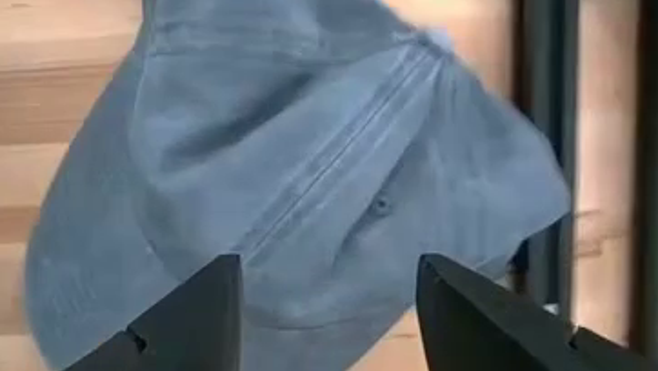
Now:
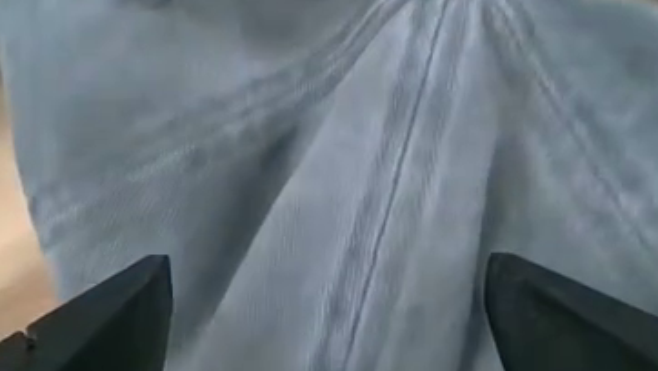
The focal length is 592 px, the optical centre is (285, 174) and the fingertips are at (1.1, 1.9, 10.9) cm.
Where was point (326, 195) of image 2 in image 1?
[331, 110]
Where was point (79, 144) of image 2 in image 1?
[218, 7]
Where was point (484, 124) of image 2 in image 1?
[415, 121]
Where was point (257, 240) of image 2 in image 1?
[277, 117]
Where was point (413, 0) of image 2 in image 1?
[409, 45]
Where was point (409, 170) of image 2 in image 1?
[378, 119]
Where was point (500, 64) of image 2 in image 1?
[433, 100]
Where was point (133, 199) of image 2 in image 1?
[239, 57]
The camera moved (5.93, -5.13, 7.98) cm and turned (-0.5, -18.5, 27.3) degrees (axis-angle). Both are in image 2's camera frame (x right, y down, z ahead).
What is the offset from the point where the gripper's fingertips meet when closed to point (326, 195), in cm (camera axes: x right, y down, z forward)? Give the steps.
Match in image 1: (331, 110)
Lens distortion: small
With the camera's turn undone = (331, 110) rotated by (0.5, 18.5, -27.3) degrees = (488, 38)
Disparity in x = 488 - 326 = 162 px
Pixels from centre = 488 - 285 = 203 px
Depth = (focal length * move right - pixels from centre * move ahead) / disparity = (592 * 5.93 - 203 * 7.98) / 162 = (3510.56 - 1619.94) / 162 = 1890.62 / 162 = 11.7 cm
Right of the camera = (x - centre x) * depth / focal length = (326 - 285) * 11.7 / 592 = 0.8 cm
Down from the camera = (y - centre y) * depth / focal length = (195 - 174) * 11.7 / 592 = 0.4 cm
Offset = (right, down, depth) - fingertips = (0.8, 0.4, 11.7) - (1.1, 1.9, 10.9) = (-0.3, -1.5, 0.8) cm
Would closing now pinch that exact spot? maybe
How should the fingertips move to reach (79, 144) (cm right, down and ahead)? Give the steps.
Match in image 1: (218, 7)
Lens distortion: small
With the camera's turn undone = (218, 7) rotated by (0.5, 18.5, -27.3) degrees = (333, 7)
Disparity in x = 333 - 79 = 254 px
Pixels from centre = 333 - 285 = 48 px
Depth = (focal length * move right - pixels from centre * move ahead) / disparity = (592 * 5.93 - 48 * 7.98) / 254 = (3510.56 - 383.04) / 254 = 3127.52 / 254 = 12.3 cm
Right of the camera = (x - centre x) * depth / focal length = (79 - 285) * 12.3 / 592 = -4.3 cm
Down from the camera = (y - centre y) * depth / focal length = (144 - 174) * 12.3 / 592 = -0.6 cm
Offset = (right, down, depth) - fingertips = (-4.3, -0.6, 12.3) - (1.1, 1.9, 10.9) = (-5.4, -2.5, 1.4) cm
Would closing now pinch that exact spot? no
